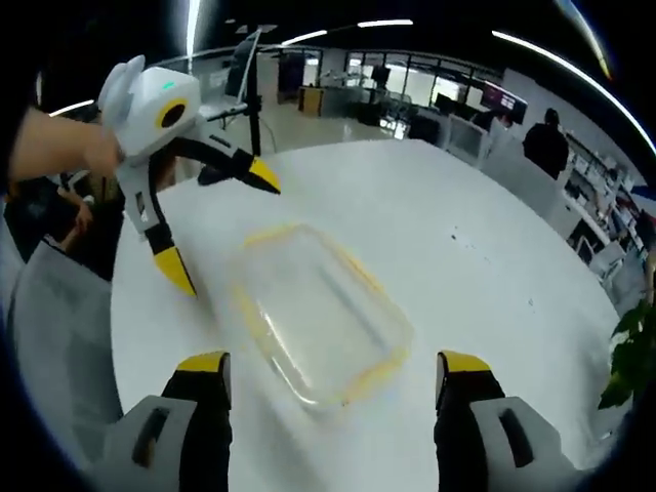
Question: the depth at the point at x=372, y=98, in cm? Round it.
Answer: It's about 376 cm away.

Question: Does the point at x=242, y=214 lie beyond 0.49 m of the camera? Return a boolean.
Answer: False

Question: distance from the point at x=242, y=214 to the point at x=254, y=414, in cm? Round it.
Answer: About 32 cm apart.

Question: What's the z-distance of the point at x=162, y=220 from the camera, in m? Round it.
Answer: Close to 0.14 m.

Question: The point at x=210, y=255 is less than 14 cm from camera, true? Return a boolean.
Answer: False

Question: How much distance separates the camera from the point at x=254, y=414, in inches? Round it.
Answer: Its depth is about 6 in.

